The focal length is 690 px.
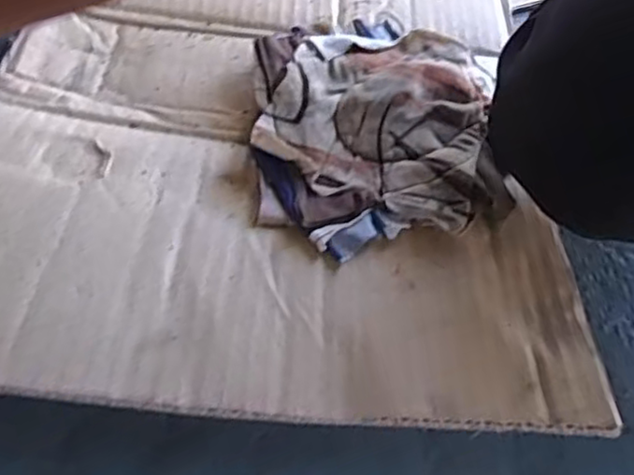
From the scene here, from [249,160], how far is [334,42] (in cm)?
10.2

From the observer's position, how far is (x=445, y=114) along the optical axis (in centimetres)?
40.7

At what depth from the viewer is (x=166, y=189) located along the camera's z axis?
372mm

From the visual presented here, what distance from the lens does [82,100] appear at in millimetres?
414

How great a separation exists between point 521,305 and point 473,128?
0.120 meters

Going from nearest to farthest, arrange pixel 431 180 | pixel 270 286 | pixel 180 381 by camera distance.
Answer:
pixel 180 381, pixel 270 286, pixel 431 180

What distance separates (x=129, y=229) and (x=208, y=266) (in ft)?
0.140

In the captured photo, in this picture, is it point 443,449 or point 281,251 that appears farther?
point 281,251

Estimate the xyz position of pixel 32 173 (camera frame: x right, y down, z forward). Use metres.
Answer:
(-0.142, -0.035, 0.362)

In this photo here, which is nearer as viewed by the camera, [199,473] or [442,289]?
[199,473]

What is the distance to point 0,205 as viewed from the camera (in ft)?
1.129

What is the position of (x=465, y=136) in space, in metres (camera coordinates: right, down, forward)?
(0.090, -0.062, 0.408)

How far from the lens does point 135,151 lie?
38.6 centimetres

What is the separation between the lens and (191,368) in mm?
307

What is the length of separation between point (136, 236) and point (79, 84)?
0.425 feet

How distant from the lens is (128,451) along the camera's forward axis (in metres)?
0.314

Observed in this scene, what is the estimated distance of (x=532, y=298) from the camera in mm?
352

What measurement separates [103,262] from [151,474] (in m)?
0.094

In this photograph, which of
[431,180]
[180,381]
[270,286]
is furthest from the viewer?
[431,180]

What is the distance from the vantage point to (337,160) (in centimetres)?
38.7

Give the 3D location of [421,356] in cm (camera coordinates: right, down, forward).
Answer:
(4.8, 5.2, 32.0)

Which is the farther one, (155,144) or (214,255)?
(155,144)

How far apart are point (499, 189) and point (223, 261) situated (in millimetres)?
168
